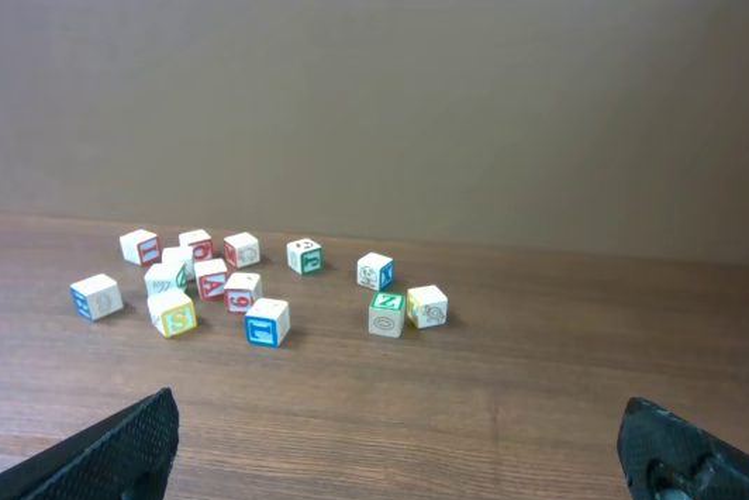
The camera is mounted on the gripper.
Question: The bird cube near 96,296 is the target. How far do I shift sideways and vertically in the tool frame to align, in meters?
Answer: 0.289 meters left / 0.145 meters down

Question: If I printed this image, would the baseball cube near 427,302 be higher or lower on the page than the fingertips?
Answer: higher

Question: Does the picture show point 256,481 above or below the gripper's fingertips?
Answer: below

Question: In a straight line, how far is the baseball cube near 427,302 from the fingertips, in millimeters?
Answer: 350 millimeters

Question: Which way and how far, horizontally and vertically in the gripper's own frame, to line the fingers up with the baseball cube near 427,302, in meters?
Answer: 0.025 meters right / 0.157 meters down

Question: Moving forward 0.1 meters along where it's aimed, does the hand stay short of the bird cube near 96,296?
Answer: yep

